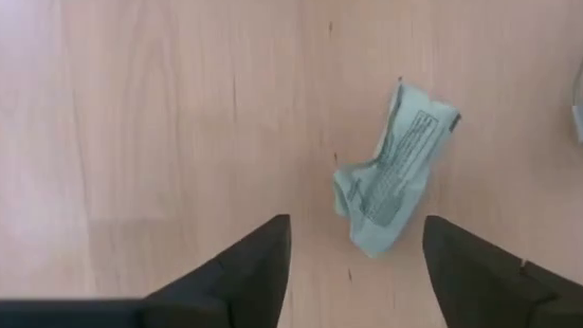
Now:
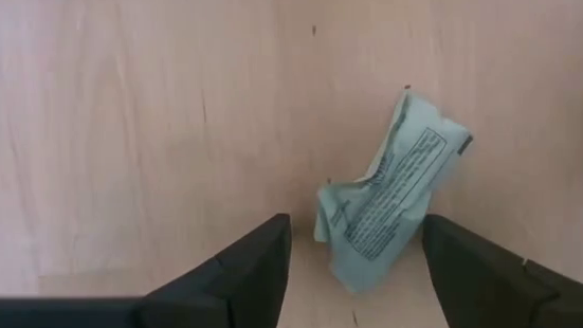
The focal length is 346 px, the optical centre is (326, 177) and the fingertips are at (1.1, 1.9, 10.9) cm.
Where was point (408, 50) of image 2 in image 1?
[408, 47]
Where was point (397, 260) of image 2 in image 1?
[405, 225]
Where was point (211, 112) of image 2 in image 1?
[240, 93]
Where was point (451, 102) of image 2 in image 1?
[443, 92]
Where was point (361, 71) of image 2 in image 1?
[368, 64]
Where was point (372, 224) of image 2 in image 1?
[382, 196]
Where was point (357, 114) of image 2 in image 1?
[363, 101]
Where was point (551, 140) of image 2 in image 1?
[527, 128]
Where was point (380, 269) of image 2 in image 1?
[392, 234]
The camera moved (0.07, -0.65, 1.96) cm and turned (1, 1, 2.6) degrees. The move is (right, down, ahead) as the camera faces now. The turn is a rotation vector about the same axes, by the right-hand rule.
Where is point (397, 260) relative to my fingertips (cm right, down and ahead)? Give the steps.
In image 1: (405, 225)
Lens distortion: small
Corrected for the turn = (405, 225) rotated by (-1, -1, -2.6) degrees = (401, 227)
Shift in y = 227 - 260 = -33 px
Pixels from centre = 227 - 177 = 50 px
Depth = (focal length * move down - pixels from centre * move ahead) / shift = (346 * (-0.65) - 50 * 1.96) / (-33) = (-224.9 - 98) / (-33) = -322.9 / (-33) = 9.8 cm
Right of the camera = (x - centre x) * depth / focal length = (397 - 326) * 9.8 / 346 = 2.0 cm
Down from the camera = (y - centre y) * depth / focal length = (260 - 177) * 9.8 / 346 = 2.4 cm
Offset = (right, down, depth) - fingertips = (2.0, 2.4, 9.8) - (1.1, 1.9, 10.9) = (0.9, 0.5, -1.1) cm
Between the fingers? yes
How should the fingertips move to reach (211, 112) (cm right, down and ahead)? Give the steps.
In image 1: (240, 93)
Lens distortion: small
Corrected for the turn = (240, 93) rotated by (-1, -1, -2.6) degrees = (230, 103)
Shift in x = 230 - 211 = 19 px
Pixels from centre = 230 - 326 = -96 px
Depth = (focal length * move right - pixels from centre * move ahead) / shift = (346 * 0.07 - (-96) * 1.96) / 19 = (24.22 - (-188.16)) / 19 = 212.38 / 19 = 11.2 cm
Right of the camera = (x - centre x) * depth / focal length = (211 - 326) * 11.2 / 346 = -3.7 cm
Down from the camera = (y - centre y) * depth / focal length = (112 - 177) * 11.2 / 346 = -2.1 cm
Offset = (right, down, depth) - fingertips = (-3.7, -2.1, 11.2) - (1.1, 1.9, 10.9) = (-4.8, -4.0, 0.3) cm
Between the fingers? no
